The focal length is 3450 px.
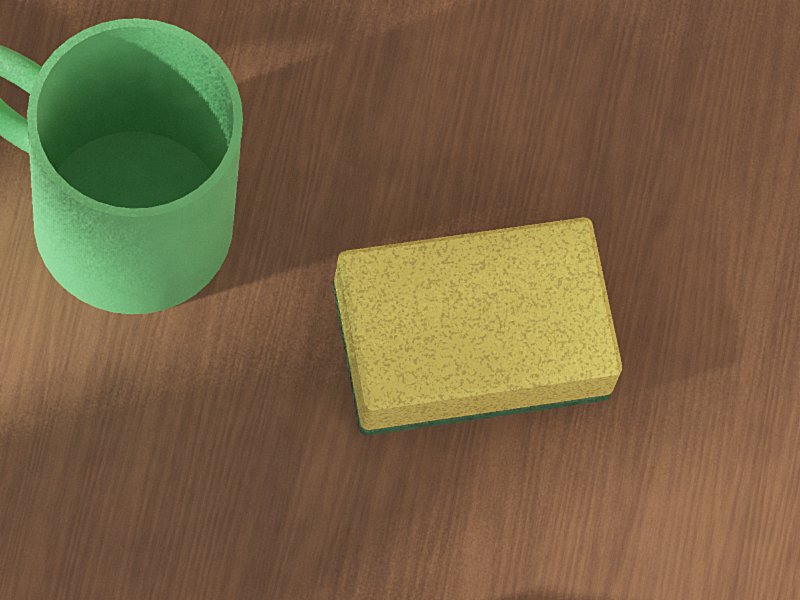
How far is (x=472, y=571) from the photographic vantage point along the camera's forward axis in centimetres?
121.1

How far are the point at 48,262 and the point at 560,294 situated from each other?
183mm

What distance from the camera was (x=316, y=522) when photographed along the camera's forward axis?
121.3 centimetres

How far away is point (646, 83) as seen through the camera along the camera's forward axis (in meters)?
1.28

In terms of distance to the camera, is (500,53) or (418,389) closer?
(418,389)

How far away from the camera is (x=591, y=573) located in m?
1.21

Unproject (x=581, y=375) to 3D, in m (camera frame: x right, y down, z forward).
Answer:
(0.063, 0.026, 1.205)

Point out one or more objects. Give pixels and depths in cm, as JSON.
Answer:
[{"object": "sponge", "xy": [476, 326], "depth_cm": 120.8}]

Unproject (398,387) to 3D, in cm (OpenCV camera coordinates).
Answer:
(-0.1, 3.0, 119.8)

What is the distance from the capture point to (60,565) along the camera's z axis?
120.0 cm

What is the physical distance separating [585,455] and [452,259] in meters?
0.09

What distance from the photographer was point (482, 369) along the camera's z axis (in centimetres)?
120.2

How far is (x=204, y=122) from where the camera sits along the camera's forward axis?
1.22 metres

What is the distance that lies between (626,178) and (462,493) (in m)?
0.14

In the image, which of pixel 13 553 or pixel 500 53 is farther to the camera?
pixel 500 53

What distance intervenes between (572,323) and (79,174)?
0.19 metres

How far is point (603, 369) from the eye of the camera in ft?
3.96
